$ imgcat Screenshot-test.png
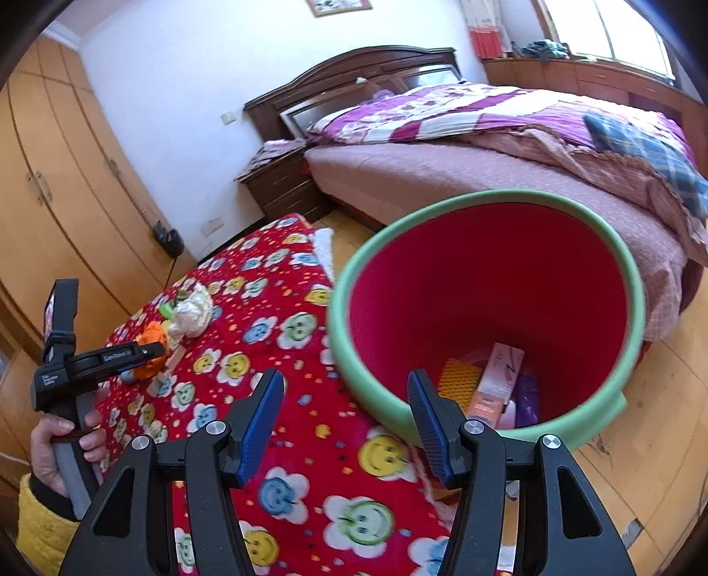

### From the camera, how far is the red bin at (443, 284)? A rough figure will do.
31 centimeters.

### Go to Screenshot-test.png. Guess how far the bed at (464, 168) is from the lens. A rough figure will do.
61 centimeters.

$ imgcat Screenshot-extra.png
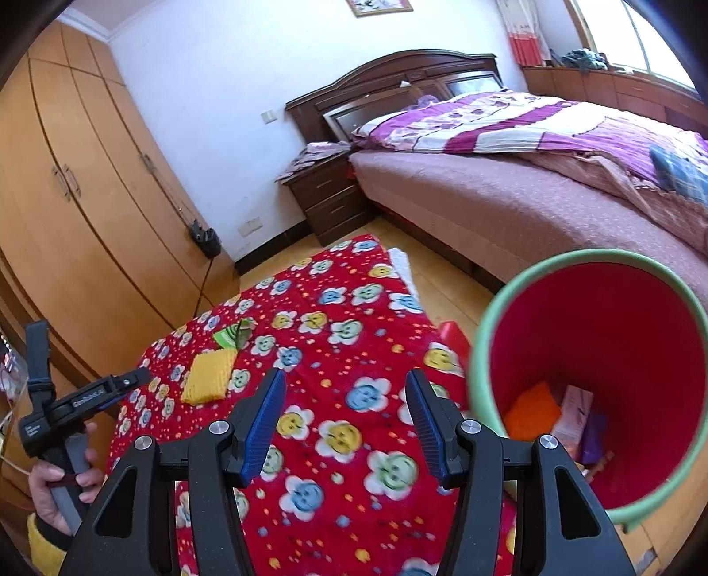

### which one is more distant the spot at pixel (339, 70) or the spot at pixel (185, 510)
The spot at pixel (339, 70).

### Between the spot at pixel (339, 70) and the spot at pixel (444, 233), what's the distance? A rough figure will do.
154 centimeters.

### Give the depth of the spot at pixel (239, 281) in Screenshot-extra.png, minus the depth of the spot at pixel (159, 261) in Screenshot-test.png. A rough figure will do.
68 centimeters.

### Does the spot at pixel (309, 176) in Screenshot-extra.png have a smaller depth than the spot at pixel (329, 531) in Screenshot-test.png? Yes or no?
No.

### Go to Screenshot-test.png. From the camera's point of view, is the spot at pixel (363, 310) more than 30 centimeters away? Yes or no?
No.

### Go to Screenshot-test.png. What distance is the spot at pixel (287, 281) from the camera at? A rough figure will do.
30 centimeters.

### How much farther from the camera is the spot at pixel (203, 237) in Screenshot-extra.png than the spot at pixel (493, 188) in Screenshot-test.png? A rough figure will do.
95 centimeters.

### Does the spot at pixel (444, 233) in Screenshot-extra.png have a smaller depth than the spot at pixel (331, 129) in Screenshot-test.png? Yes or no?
Yes.

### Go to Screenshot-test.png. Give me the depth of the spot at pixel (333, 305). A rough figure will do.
20 centimeters.

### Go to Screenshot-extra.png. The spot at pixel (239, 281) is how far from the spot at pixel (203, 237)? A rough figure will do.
53 centimeters.

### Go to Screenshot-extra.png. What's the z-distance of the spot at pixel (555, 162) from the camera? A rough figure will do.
52 centimeters.

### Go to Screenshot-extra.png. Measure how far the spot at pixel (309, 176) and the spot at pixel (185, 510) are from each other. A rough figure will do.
166 centimeters.

